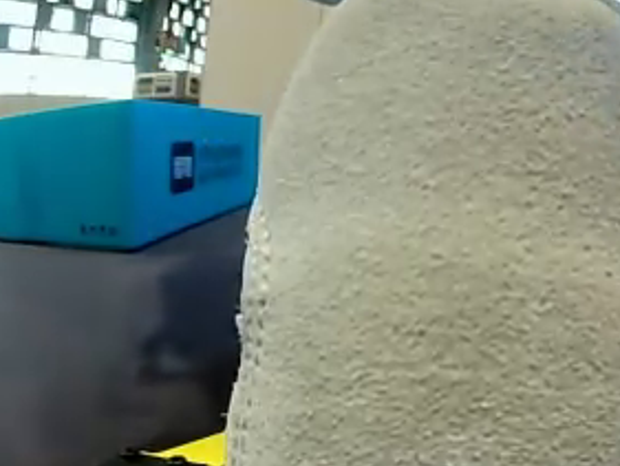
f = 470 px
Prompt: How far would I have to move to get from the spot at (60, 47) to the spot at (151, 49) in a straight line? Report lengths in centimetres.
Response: 137

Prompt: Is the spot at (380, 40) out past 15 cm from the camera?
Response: No.

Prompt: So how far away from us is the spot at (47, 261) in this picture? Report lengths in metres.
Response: 0.39

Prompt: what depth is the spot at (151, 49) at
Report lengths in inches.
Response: 240

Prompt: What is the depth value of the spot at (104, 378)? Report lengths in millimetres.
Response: 200

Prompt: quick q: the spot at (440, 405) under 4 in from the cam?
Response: Yes.

